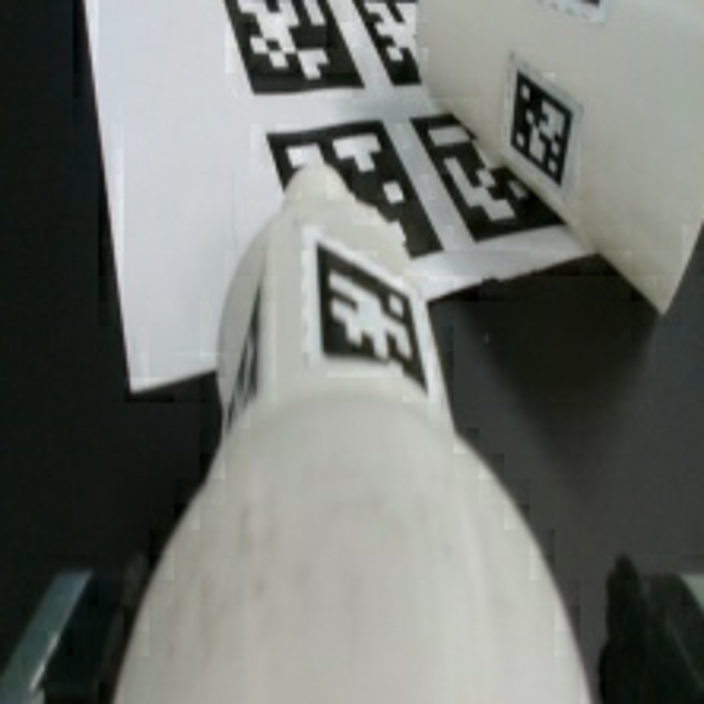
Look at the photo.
<question>Estimate the camera's range to the spot at pixel <553, 191>.
(A) 2.4cm
(B) 9.0cm
(C) 17.7cm
(D) 4.6cm</question>
<answer>C</answer>
<question>So how far is the spot at pixel <131, 401> from the spot at pixel <426, 131>?
(A) 7.6cm
(B) 12.9cm</question>
<answer>B</answer>
<question>Where along the depth axis is the spot at pixel <496, 397>, counting from the camera?
(A) 14.7cm
(B) 64.8cm
(C) 7.0cm
(D) 30.8cm</question>
<answer>A</answer>
<question>Guess how far the spot at pixel <610, 394> is from the lens.
(A) 15.7cm
(B) 24.0cm</question>
<answer>A</answer>
<question>How far off is the spot at pixel <344, 36> from whoever took this picture?
(A) 22.2cm
(B) 15.7cm</question>
<answer>A</answer>
